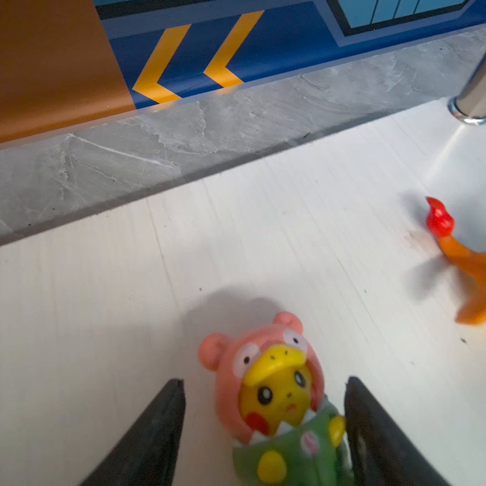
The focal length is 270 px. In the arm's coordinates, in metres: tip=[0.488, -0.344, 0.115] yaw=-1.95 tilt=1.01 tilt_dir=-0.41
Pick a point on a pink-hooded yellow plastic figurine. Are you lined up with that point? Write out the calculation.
Pink-hooded yellow plastic figurine: pixel (276, 391)
Spot straight below the gripper: (262, 395)
Gap right in the image ≈ 0.004 m
Gap up in the image ≈ 0.001 m
Image right, in the arm's axes = (cos(yaw), sin(yaw)) = (cos(-1.95), sin(-1.95)) = (-0.370, -0.929)
Image up, in the arm's axes = (-sin(yaw), cos(yaw)) = (0.929, -0.370)
Move = gap right · image right + gap up · image up = 0.004 · (-0.370, -0.929) + 0.001 · (0.929, -0.370) = (-0.001, -0.004) m
Target = tip + move = (0.488, -0.344) + (-0.001, -0.004) = (0.487, -0.348) m
Distance to move = √((-0.001)² + (-0.004)²) = 0.004 m
Lined up (within 0.02 m)? 0.004 < 0.02, so yes
